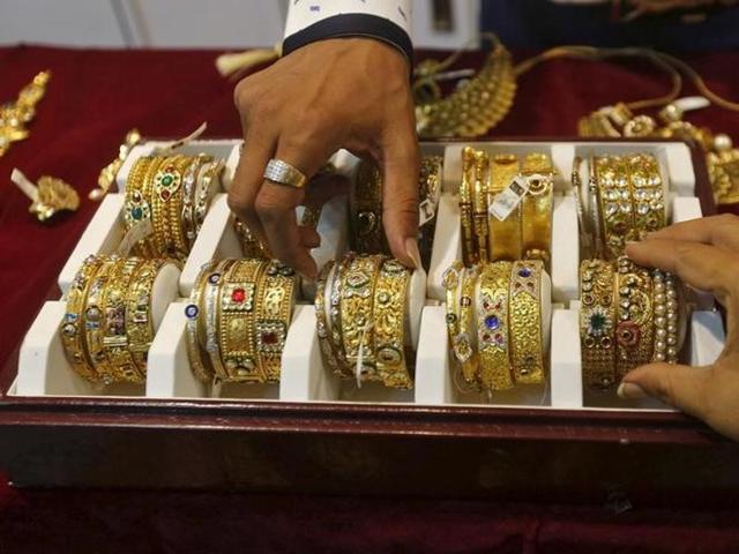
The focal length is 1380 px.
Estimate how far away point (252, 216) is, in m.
0.669
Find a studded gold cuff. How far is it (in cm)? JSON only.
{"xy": [494, 327], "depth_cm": 64.8}
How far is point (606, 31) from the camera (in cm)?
90.4
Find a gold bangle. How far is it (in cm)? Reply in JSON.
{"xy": [597, 323], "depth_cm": 65.1}
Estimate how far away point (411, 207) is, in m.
0.678
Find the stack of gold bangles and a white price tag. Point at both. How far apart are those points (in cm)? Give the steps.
Stack of gold bangles: pixel (365, 319), depth ≈ 65.7 cm
White price tag: pixel (508, 199), depth ≈ 69.8 cm
Offset across the image ≈ 9.4 cm
Depth offset = 69.8 - 65.7 = 4.1 cm
Distance = sqrt(offset across the image^2 + depth offset^2) = sqrt(9.4^2 + 4.1^2) = 10.3 cm
